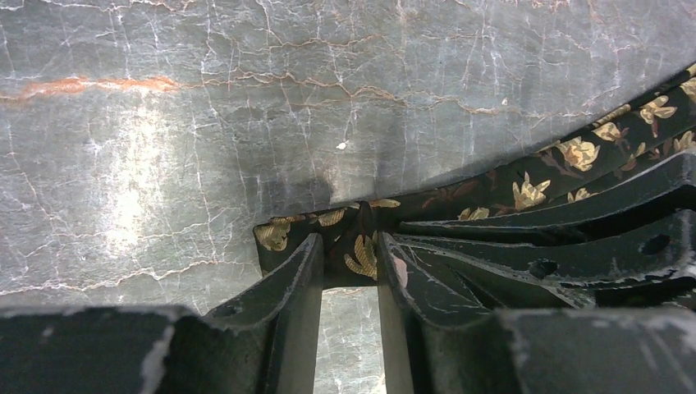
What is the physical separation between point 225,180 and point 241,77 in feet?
0.157

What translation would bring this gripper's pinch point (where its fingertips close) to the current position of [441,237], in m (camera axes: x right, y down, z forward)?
(0.043, 0.000, 0.019)

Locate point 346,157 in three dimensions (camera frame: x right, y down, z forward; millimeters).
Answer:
(-3, -21, 185)

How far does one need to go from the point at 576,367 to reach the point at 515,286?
10.8 cm

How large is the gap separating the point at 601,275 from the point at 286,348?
0.305 feet

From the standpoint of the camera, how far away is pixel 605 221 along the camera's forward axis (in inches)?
4.92

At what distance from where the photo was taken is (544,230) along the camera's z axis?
139 mm

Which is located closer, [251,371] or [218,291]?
[251,371]

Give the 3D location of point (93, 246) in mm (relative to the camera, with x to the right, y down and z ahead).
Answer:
(-113, 21, 153)

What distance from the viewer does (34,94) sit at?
0.137m

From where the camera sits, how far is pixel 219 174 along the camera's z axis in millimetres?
166

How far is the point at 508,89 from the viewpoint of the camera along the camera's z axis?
0.697 ft

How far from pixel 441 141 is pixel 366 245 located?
0.074 m

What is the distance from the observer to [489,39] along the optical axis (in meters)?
0.202

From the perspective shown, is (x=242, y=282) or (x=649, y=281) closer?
(x=649, y=281)

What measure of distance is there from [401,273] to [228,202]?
10.3cm

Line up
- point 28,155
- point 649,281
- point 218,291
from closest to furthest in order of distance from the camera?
point 649,281
point 28,155
point 218,291

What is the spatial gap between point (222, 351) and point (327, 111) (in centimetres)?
15.0

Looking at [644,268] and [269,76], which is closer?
[644,268]

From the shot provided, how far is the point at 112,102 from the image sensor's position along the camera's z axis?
5.74 inches

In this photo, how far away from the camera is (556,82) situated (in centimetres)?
22.4

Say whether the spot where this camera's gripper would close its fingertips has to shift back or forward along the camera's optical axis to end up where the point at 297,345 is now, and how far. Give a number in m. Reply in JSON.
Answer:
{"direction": "back", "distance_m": 0.077}

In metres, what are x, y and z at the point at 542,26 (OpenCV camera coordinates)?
(0.114, -0.104, 0.213)

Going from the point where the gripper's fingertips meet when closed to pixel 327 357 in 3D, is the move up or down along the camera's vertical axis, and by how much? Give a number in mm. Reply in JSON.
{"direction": "down", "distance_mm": 73}

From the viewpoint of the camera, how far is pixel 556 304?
0.388 feet

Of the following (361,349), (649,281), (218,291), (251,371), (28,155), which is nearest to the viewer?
(251,371)

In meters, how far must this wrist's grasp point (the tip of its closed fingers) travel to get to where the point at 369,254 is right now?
0.040
